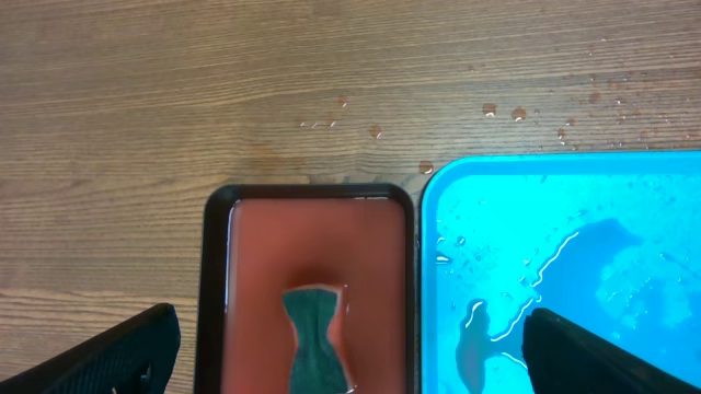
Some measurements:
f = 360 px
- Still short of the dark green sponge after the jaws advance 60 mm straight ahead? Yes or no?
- yes
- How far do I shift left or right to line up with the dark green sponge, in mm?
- left 28 mm
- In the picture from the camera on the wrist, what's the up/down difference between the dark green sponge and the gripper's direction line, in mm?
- down 194 mm
